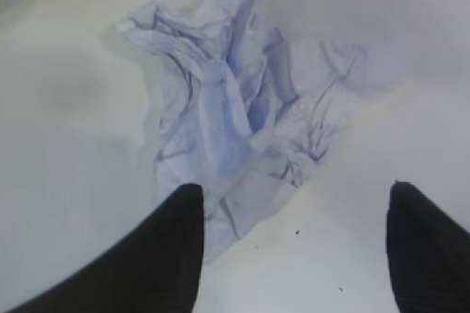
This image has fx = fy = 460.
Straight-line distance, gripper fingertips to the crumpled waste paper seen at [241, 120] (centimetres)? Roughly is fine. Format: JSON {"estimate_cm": 5}
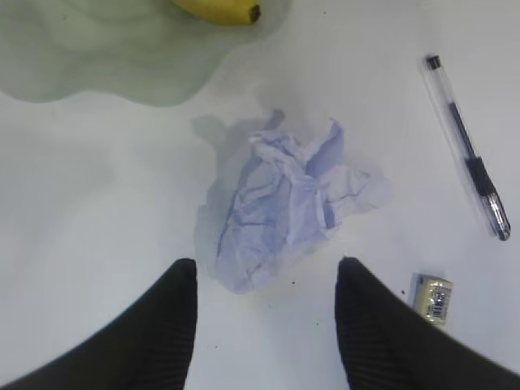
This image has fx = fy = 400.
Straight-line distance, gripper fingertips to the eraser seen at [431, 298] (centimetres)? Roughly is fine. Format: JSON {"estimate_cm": 22}
